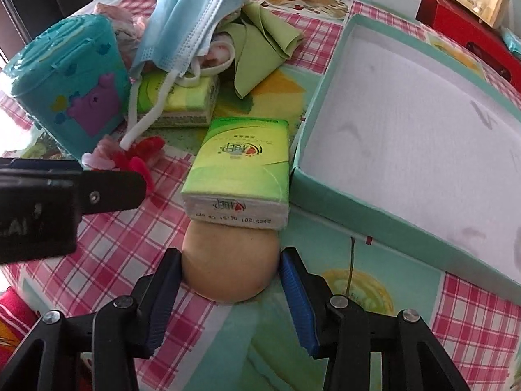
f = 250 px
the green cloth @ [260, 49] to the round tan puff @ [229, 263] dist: 16 cm
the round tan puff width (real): 4 cm
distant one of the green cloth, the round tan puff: the green cloth
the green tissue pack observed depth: 11 cm
